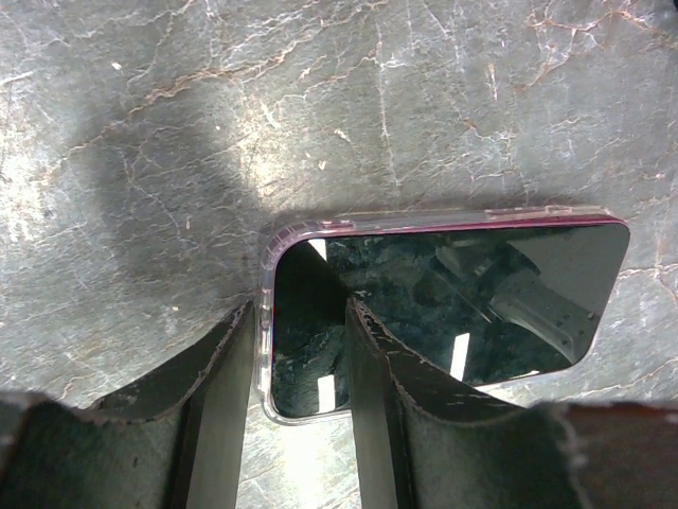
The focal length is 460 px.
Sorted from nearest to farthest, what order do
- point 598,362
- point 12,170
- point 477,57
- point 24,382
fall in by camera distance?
point 12,170, point 24,382, point 477,57, point 598,362

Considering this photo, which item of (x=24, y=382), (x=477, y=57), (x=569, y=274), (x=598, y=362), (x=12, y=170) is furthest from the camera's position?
(x=598, y=362)

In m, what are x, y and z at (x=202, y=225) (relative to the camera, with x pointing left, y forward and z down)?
(0.040, 0.133, -0.009)

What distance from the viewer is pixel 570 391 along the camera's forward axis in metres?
0.247

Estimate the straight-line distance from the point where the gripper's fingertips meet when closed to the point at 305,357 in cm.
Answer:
1.7

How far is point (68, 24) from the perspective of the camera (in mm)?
102

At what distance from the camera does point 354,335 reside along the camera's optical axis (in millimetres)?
123

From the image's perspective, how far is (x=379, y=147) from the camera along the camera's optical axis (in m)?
0.148

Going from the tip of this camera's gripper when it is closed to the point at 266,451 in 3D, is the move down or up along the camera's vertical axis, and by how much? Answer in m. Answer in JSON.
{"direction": "down", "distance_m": 0.058}

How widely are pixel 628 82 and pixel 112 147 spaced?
0.186 meters

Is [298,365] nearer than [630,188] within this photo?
Yes

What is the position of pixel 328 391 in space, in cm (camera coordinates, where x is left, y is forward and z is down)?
(0.4, 16.5, 4.9)

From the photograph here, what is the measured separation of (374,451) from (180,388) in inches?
1.52

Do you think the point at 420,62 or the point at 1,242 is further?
the point at 420,62

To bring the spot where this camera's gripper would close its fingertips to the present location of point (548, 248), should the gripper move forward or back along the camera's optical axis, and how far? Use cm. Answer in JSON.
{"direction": "forward", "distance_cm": 2.8}

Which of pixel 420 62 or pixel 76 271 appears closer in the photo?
pixel 76 271

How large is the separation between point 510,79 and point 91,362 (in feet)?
0.537

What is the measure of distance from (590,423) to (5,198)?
0.424 feet

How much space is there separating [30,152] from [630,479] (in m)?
0.129

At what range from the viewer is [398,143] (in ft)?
0.492

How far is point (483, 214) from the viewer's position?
17.0 centimetres

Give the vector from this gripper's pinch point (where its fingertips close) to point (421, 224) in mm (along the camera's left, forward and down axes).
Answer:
(-41, 8, -29)

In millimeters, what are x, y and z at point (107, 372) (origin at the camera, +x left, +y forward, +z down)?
(72, 137, 37)

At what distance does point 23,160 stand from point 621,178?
21.8cm

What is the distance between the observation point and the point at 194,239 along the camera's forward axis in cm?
13.3

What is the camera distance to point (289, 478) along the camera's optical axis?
0.187 meters

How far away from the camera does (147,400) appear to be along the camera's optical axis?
70 mm
